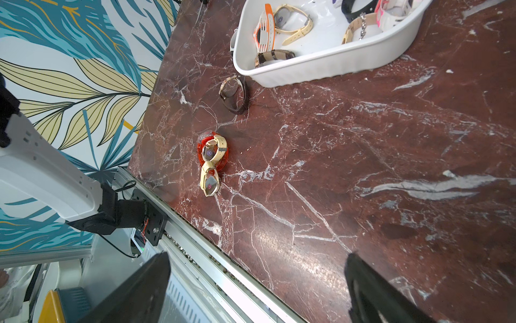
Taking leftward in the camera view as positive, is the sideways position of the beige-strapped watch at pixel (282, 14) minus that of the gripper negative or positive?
negative
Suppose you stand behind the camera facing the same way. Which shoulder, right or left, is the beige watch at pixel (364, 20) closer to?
right
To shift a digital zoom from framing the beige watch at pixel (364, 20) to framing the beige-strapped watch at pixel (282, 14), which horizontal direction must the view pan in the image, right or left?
left
